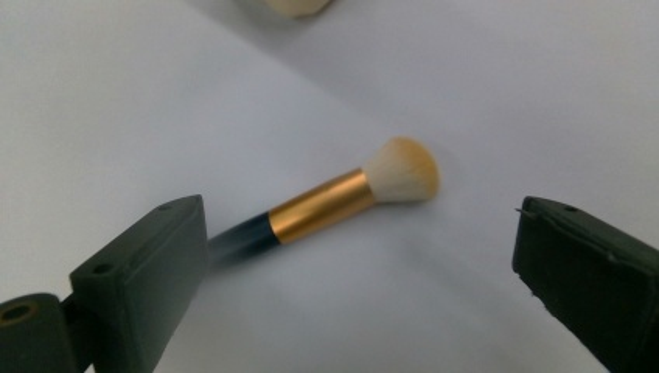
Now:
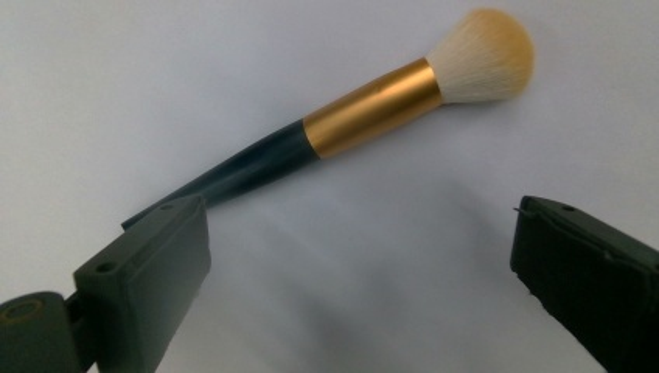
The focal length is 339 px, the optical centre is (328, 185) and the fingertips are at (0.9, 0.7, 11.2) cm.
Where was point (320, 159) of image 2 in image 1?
[281, 244]
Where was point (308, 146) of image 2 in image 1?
[271, 233]
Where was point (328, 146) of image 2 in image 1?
[287, 233]
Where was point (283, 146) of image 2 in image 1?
[252, 231]
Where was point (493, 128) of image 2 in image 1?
[418, 222]
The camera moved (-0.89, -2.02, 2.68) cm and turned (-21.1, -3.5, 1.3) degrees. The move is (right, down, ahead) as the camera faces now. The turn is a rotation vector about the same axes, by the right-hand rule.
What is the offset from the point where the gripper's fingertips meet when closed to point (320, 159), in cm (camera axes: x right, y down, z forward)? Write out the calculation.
Match in image 1: (281, 244)
Lens distortion: small
Without the rotation = (281, 244) rotated by (21.1, 3.5, -1.3) degrees = (302, 119)
Parallax in y = 119 - 159 = -40 px
Pixels from centre = 119 - 185 = -66 px
Depth = (focal length * move down - pixels from centre * move ahead) / parallax = (339 * (-2.02) - (-66) * 2.68) / (-40) = (-684.78 - (-176.88)) / (-40) = -507.9 / (-40) = 12.7 cm
Right of the camera = (x - centre x) * depth / focal length = (320 - 328) * 12.7 / 339 = -0.3 cm
Down from the camera = (y - centre y) * depth / focal length = (159 - 185) * 12.7 / 339 = -1.0 cm
Offset = (right, down, depth) - fingertips = (-0.3, -1.0, 12.7) - (0.9, 0.7, 11.2) = (-1.2, -1.7, 1.5) cm
If I closed now, would that point be between the fingertips? no
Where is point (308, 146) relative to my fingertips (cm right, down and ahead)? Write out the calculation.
Match in image 1: (271, 233)
Lens distortion: small
Without the rotation = (271, 233) rotated by (21.1, 3.5, -1.3) degrees = (291, 108)
Parallax in y = 108 - 146 = -38 px
Pixels from centre = 108 - 185 = -77 px
Depth = (focal length * move down - pixels from centre * move ahead) / parallax = (339 * (-2.02) - (-77) * 2.68) / (-38) = (-684.78 - (-206.36)) / (-38) = -478.42 / (-38) = 12.6 cm
Right of the camera = (x - centre x) * depth / focal length = (308 - 328) * 12.6 / 339 = -0.7 cm
Down from the camera = (y - centre y) * depth / focal length = (146 - 185) * 12.6 / 339 = -1.4 cm
Offset = (right, down, depth) - fingertips = (-0.7, -1.4, 12.6) - (0.9, 0.7, 11.2) = (-1.6, -2.1, 1.4) cm
If I closed now, would that point be between the fingertips? no
